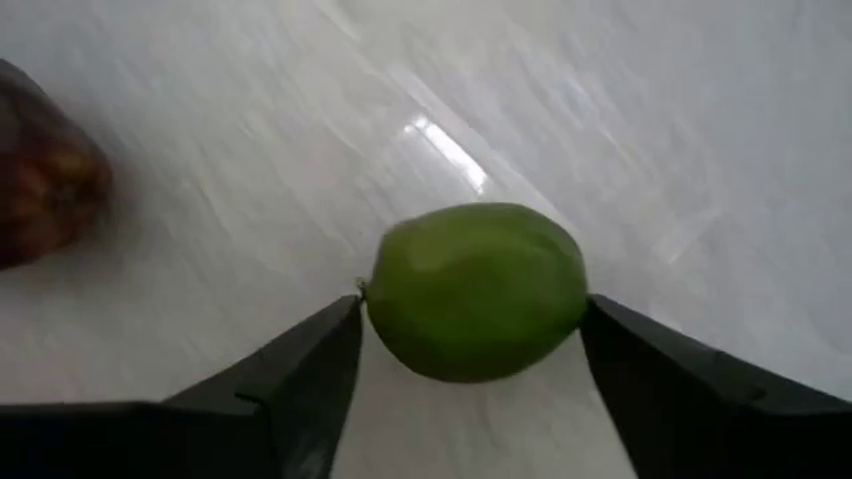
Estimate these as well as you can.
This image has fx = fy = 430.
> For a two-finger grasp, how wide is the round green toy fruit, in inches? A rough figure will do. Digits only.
2
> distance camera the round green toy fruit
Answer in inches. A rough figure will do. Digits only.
4
